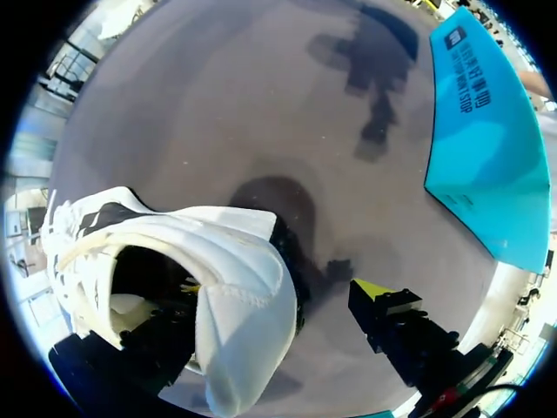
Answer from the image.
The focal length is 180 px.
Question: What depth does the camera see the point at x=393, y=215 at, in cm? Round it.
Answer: 15cm.

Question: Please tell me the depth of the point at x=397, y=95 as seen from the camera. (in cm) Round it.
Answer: 14cm.

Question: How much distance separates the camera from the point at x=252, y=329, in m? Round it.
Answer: 0.06m.

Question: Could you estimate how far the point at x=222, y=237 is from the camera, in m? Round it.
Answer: 0.09m.

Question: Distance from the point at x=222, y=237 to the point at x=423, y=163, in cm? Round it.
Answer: 19cm.

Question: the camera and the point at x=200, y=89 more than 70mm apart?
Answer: Yep.

